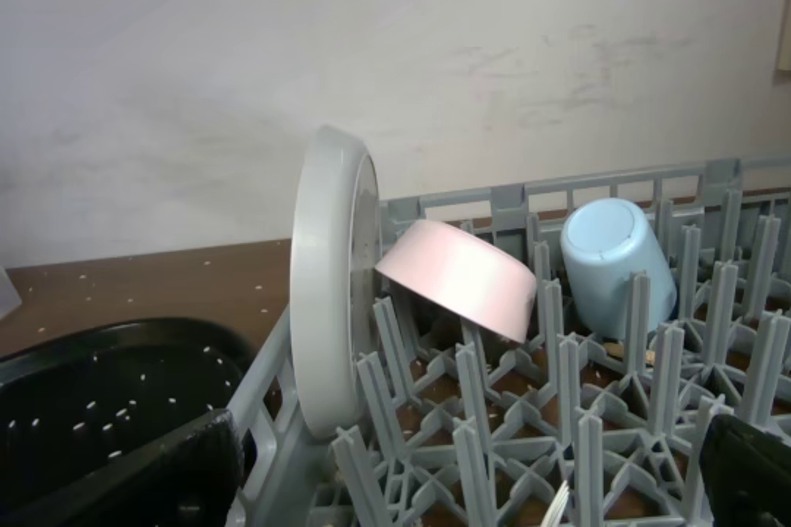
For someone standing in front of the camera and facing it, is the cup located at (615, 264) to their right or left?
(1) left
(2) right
1

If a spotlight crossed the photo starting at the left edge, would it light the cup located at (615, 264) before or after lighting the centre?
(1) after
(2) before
1

